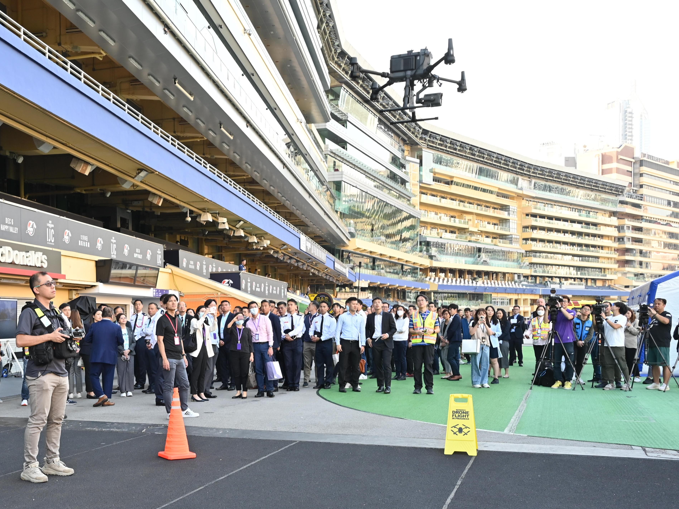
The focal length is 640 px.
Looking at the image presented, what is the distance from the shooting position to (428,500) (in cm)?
551

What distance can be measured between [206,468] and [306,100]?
40.3 meters

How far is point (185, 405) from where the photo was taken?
9831mm

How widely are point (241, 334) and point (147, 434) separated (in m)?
4.26

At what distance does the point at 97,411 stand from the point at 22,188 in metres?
12.0

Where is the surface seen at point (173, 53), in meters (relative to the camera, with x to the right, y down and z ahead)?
(-4.59, -5.55, 17.69)

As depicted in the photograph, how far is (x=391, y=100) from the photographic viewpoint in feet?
200

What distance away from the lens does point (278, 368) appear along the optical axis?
12.8m

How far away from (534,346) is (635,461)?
374 inches

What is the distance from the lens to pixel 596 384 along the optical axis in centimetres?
1450

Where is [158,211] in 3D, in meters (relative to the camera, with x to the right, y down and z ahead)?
(-7.67, -1.81, 27.09)

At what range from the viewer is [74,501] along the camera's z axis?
5.48 metres

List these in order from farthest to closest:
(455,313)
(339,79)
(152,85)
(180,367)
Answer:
(339,79) → (152,85) → (455,313) → (180,367)

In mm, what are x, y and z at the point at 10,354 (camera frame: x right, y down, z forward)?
(-7808, 2376, 15190)

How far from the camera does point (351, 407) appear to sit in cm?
1130

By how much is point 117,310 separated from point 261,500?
9.56 m

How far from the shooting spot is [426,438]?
8.26 m

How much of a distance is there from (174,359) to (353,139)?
49712 mm

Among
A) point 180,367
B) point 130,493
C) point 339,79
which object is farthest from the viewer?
point 339,79

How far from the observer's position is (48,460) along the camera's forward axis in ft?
20.8

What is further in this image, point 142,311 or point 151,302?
point 151,302

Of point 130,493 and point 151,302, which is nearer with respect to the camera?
point 130,493

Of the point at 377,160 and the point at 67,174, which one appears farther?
the point at 377,160
